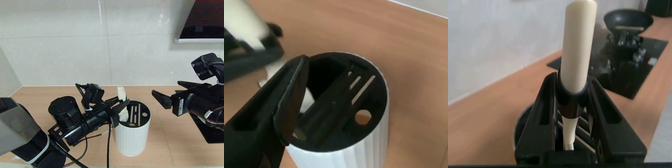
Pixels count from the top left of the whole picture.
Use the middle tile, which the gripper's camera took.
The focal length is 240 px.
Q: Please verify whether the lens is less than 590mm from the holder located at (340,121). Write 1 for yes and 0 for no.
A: 1
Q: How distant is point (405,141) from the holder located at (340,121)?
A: 216mm.
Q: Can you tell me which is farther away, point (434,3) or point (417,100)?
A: Point (434,3).
